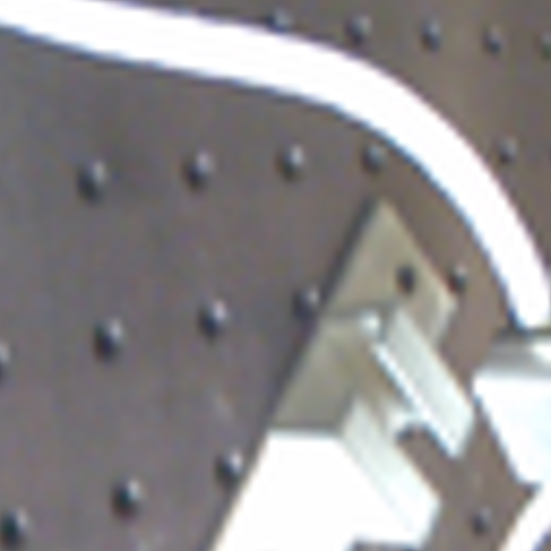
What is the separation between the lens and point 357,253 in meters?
0.220

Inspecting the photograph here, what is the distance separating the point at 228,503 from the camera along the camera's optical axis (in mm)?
198

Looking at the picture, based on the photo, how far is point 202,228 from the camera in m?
0.200

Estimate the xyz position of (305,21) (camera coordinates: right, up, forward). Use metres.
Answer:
(0.007, 0.047, 0.220)

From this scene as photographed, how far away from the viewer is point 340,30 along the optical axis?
22.6cm

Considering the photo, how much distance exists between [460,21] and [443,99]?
20 mm

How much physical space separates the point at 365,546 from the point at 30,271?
0.096 meters

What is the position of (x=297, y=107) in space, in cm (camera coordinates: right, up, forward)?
(0.5, 3.0, 21.7)

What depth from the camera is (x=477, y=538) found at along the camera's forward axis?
23.9cm

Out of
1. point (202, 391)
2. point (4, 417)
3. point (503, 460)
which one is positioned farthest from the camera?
point (503, 460)

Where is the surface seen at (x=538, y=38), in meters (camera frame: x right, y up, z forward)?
(0.081, 0.056, 0.269)

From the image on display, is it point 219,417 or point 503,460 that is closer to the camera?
point 219,417

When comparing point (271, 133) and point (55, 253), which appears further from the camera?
point (271, 133)

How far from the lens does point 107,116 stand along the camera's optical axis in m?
0.190

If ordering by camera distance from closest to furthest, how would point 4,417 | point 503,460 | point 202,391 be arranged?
point 4,417 < point 202,391 < point 503,460

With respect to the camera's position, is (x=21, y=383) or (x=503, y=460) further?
(x=503, y=460)

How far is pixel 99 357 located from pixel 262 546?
0.049 m

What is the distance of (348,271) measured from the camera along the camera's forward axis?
0.218m

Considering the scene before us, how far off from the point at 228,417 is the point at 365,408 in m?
0.033

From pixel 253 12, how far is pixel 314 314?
0.056 m

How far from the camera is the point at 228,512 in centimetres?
19.7

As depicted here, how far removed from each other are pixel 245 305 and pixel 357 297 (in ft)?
0.099

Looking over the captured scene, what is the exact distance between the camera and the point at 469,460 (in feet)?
0.783
